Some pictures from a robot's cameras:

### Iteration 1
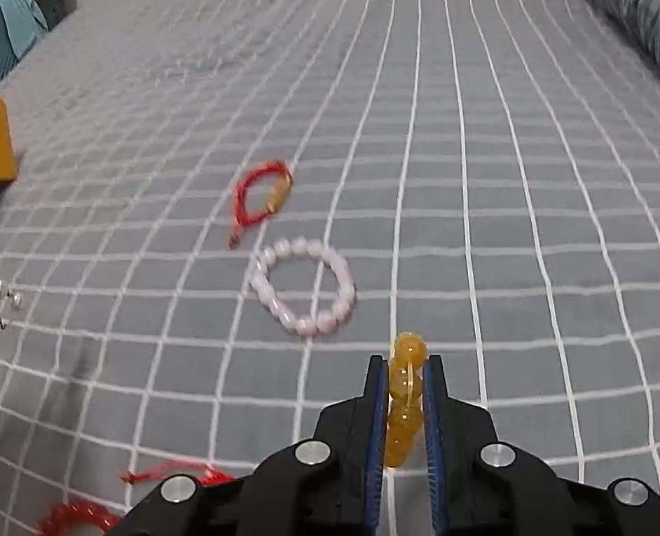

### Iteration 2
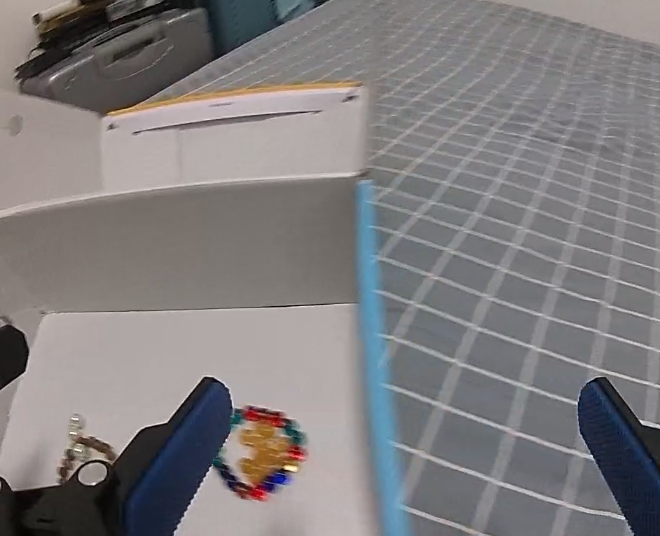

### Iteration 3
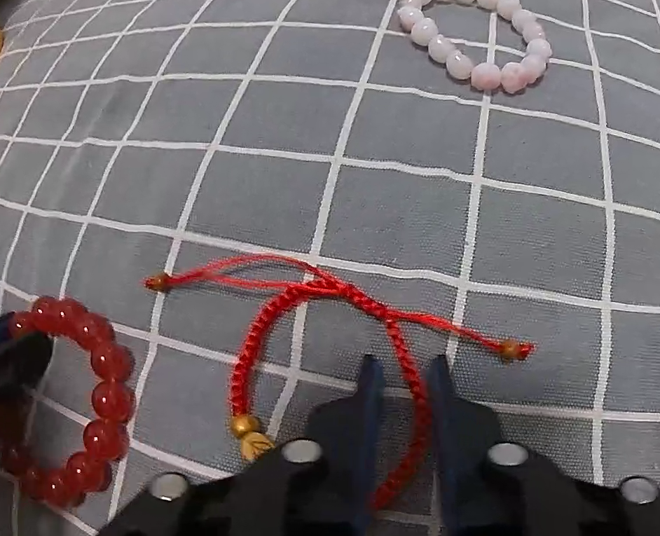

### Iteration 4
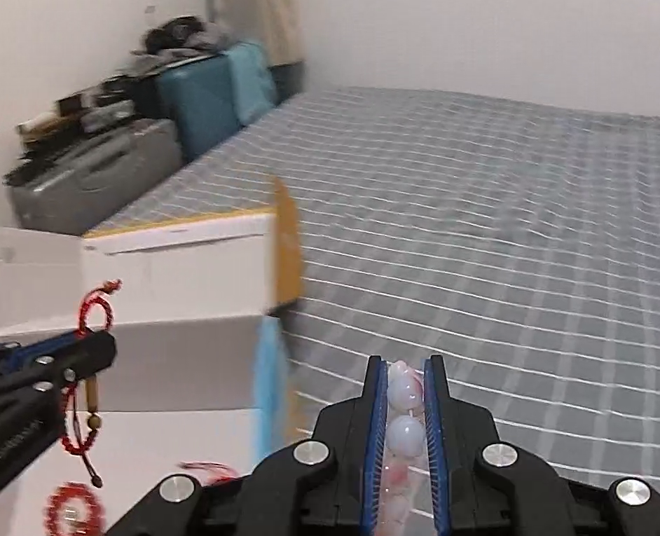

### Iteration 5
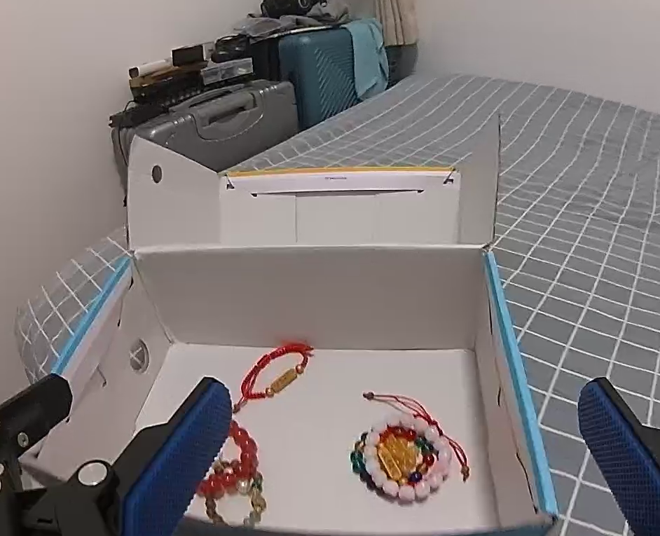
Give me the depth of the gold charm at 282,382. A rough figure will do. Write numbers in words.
thirty-nine centimetres
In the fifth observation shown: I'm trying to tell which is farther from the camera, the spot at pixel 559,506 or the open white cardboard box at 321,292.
the open white cardboard box at 321,292
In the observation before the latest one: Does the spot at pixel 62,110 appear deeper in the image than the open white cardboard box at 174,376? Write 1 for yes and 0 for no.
1
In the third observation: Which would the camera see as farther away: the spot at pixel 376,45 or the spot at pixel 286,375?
the spot at pixel 376,45
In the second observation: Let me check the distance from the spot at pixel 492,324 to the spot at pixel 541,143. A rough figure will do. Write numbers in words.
thirty-five centimetres
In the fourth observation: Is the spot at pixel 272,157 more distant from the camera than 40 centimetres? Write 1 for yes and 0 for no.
1
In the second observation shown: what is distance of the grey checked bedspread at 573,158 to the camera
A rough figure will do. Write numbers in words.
fifty centimetres
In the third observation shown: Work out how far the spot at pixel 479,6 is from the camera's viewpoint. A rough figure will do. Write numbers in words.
seventeen centimetres
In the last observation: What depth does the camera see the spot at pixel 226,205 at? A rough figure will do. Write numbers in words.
sixty-one centimetres
